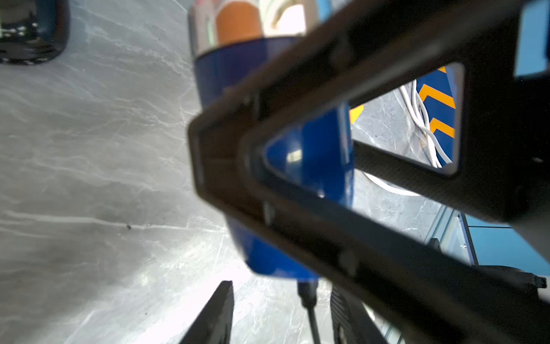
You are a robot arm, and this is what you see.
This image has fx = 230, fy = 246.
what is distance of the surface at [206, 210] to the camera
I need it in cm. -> 17.4 centimeters
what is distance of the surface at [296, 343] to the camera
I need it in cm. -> 21.3 centimeters
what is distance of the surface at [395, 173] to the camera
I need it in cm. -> 8.9 centimeters
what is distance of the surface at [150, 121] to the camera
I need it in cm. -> 15.6 centimeters
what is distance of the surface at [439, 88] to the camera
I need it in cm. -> 54.7 centimeters
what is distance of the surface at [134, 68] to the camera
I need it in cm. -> 15.4 centimeters
